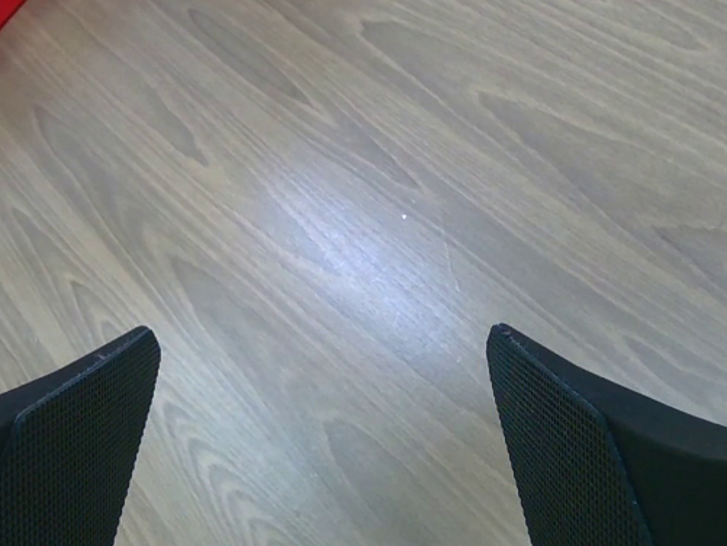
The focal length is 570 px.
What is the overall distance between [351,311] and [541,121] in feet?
0.53

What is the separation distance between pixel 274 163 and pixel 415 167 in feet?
0.32

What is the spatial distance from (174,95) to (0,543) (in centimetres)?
40.5

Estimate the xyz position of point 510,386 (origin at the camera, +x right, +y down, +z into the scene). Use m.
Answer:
(0.034, 0.026, 0.134)

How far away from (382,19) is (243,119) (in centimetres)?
12.2

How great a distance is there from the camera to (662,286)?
30.0cm

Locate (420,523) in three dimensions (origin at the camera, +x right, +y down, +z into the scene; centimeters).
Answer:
(2.9, 12.9, 29.6)

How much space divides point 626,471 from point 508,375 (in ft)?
0.18

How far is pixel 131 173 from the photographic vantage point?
1.377 ft

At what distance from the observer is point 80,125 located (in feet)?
1.48

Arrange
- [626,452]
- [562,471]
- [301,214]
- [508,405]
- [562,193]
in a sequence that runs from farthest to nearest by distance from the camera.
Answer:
[301,214] > [562,193] > [508,405] > [562,471] > [626,452]

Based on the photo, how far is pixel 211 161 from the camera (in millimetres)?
403

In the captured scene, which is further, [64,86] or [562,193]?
[64,86]

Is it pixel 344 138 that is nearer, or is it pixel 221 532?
pixel 221 532

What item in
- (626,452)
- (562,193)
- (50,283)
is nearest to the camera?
(626,452)

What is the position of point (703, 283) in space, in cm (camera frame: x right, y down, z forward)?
(17.3, 0.6, 29.5)

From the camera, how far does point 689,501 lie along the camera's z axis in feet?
0.21

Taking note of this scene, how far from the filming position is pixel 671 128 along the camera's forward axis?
0.32 metres

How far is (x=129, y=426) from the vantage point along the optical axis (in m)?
0.13

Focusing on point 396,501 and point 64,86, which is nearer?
point 396,501

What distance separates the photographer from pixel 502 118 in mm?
353

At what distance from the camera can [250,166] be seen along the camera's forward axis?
0.39m

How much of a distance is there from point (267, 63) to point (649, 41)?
0.25 m
